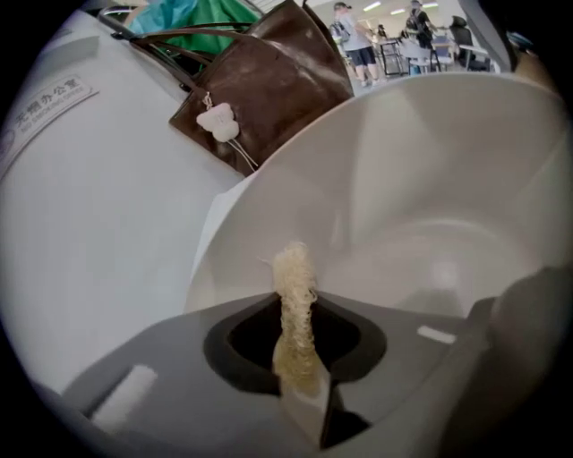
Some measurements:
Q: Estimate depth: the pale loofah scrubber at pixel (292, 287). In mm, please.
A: 86 millimeters
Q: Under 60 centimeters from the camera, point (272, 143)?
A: Yes
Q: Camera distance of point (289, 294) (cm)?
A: 8.5 centimeters
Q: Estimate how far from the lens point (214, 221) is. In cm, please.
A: 19.9 centimeters
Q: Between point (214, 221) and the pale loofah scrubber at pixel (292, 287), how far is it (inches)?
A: 6.8 inches
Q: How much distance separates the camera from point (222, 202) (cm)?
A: 21.1 centimeters
